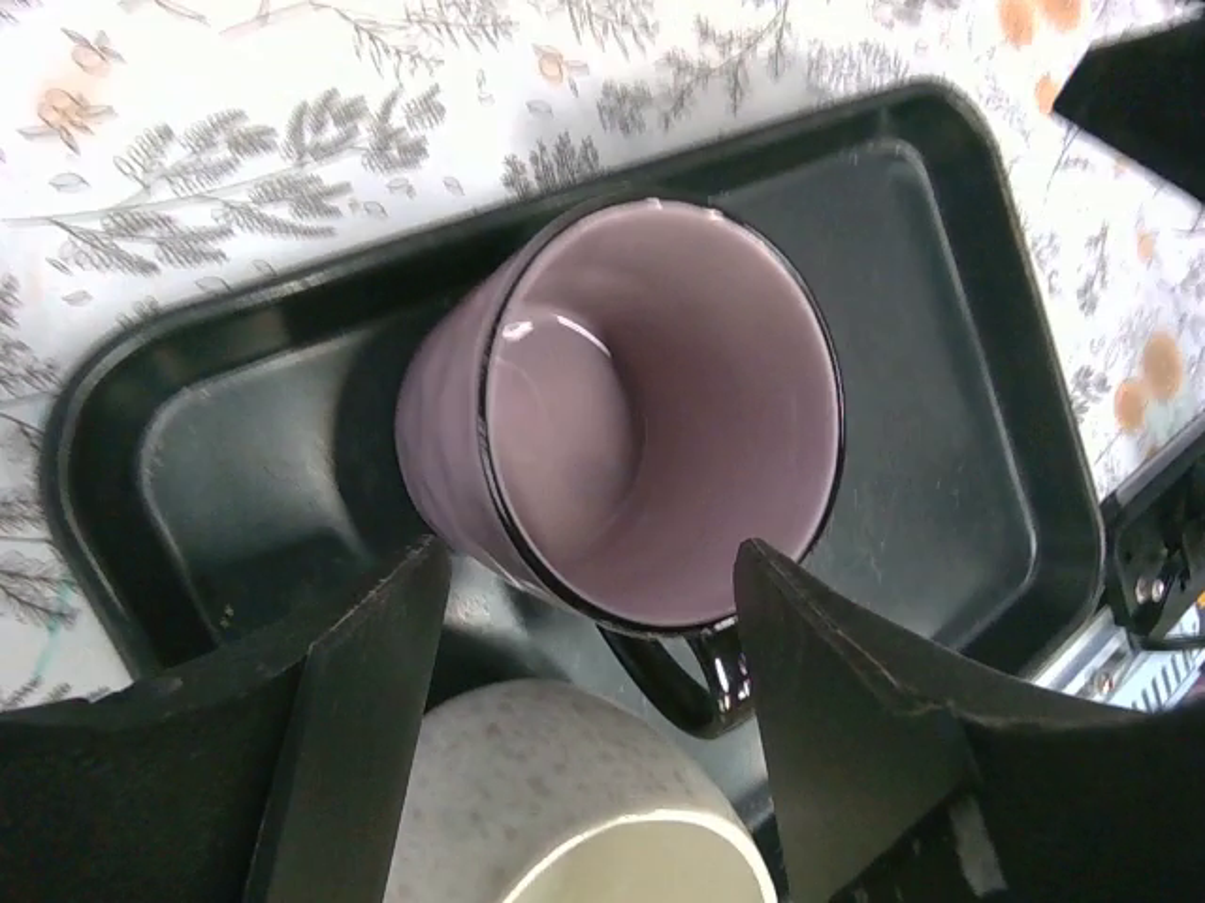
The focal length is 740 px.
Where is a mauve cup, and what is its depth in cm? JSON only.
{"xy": [622, 412], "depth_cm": 22.8}
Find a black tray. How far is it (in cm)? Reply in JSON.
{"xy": [223, 484], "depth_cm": 18.4}
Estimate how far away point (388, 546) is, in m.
0.204
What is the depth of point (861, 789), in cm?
8.1
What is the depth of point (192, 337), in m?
0.166
